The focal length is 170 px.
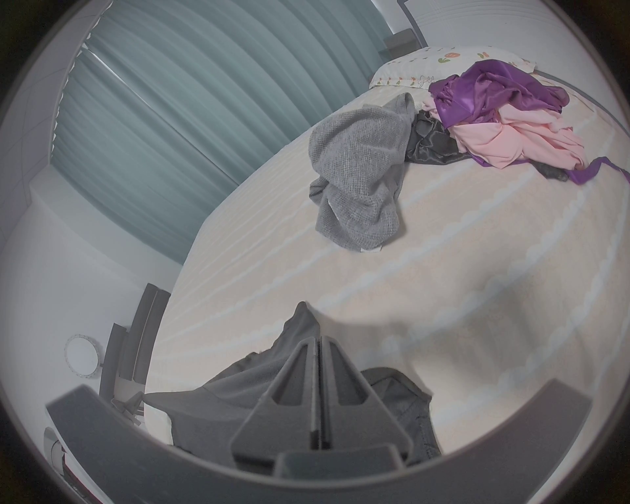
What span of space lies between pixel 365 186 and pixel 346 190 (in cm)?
2.2

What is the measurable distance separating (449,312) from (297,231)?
0.272m

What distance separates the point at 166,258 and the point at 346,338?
2.866m

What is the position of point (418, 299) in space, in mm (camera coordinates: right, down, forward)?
(101, 46, 148)

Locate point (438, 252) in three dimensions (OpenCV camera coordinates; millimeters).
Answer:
(132, 0, 158)

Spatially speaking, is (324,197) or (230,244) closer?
(324,197)

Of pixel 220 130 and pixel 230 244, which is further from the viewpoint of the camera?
pixel 220 130

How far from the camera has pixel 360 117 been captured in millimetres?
201

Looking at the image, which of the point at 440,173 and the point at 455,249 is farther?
the point at 440,173

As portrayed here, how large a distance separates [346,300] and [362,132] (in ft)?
0.731

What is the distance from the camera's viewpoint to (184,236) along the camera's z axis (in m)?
1.767

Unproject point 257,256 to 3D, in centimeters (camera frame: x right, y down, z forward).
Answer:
(-12.8, 1.0, 37.0)

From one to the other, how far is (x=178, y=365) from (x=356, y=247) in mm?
589

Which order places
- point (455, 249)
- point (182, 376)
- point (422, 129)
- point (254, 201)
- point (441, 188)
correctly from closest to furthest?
point (455, 249) < point (441, 188) < point (422, 129) < point (182, 376) < point (254, 201)

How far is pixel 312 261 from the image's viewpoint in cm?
26.0

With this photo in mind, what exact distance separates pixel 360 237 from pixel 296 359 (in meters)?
0.155

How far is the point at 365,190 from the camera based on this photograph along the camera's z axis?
183 millimetres

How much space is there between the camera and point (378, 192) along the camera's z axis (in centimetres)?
18.1

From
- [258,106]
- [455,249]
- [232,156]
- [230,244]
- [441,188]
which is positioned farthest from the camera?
[232,156]

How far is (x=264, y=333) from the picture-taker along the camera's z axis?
0.240 metres

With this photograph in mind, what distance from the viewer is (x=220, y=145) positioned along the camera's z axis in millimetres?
1104

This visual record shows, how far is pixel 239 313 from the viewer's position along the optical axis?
305 millimetres

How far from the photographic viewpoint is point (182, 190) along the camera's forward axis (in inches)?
52.39
